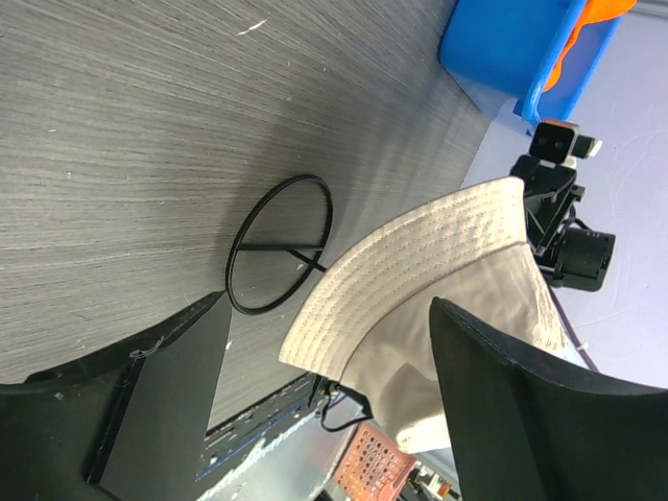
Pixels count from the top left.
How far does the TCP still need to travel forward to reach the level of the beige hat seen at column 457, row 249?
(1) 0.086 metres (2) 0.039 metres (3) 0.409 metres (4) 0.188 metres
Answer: 1
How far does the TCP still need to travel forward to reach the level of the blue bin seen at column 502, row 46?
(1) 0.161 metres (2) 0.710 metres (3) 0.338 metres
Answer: 3
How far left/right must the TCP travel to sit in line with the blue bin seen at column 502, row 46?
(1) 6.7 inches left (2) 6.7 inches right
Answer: 2
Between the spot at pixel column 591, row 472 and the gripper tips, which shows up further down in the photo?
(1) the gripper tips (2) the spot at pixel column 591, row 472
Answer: 2
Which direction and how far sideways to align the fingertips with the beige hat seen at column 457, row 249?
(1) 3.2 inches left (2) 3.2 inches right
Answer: 2
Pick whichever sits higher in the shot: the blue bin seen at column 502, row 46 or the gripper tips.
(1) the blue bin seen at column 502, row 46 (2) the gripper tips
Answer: 1
